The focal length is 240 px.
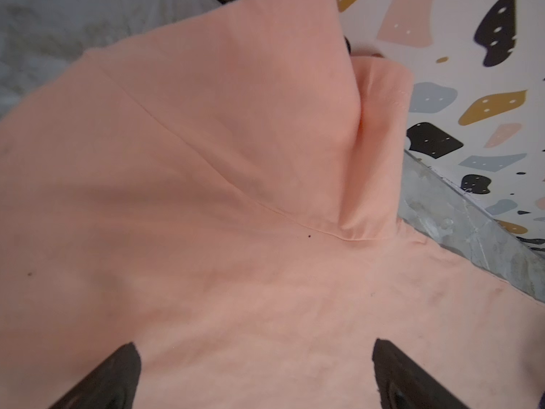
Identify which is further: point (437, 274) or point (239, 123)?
point (437, 274)

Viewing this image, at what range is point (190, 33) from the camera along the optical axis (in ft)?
0.45

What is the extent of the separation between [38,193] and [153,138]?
0.05m

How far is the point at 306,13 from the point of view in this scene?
0.16m

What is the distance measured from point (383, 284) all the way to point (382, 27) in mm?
169

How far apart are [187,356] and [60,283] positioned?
6.6 centimetres

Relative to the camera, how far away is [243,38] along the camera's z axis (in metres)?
0.16

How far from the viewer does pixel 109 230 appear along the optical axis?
0.11 meters

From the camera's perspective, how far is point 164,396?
110mm

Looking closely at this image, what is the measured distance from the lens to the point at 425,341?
219 millimetres

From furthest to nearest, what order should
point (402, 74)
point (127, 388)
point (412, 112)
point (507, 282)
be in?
point (507, 282)
point (412, 112)
point (402, 74)
point (127, 388)

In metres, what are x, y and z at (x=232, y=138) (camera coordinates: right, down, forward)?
(-0.024, -0.036, 0.144)

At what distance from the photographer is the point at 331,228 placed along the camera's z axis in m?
0.18

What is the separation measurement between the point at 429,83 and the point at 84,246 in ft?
0.80

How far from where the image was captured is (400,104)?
7.60 inches

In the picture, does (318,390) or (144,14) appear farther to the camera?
(318,390)

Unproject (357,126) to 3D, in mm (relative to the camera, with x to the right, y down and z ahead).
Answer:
(66, -57, 201)

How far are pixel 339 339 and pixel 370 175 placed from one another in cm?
11.6

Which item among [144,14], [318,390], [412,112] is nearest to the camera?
[144,14]

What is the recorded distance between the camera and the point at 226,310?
13.1cm

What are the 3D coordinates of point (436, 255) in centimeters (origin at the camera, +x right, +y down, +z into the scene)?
(15.5, 4.6, 24.0)

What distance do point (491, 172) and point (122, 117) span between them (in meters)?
0.34
